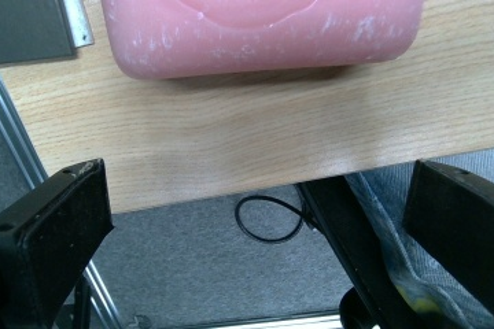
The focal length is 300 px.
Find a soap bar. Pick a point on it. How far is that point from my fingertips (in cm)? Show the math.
Where the fingertips would meet: at (251, 169), depth: about 11.2 cm
Soap bar: at (264, 34), depth: about 6.9 cm
Forward = object depth - fingertip depth = 6.9 - 11.2 = -4.3 cm
Right of the fingertips: about -0.1 cm
Down from the fingertips: about -3.2 cm
Straight-line distance = sqrt(forward^2 + right^2 + down^2) = sqrt((-4.3)^2 + (-0.1)^2 + (-3.2)^2) = 5.4 cm
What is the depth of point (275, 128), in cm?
10.6
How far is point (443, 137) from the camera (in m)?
0.10
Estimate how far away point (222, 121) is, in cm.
10.8
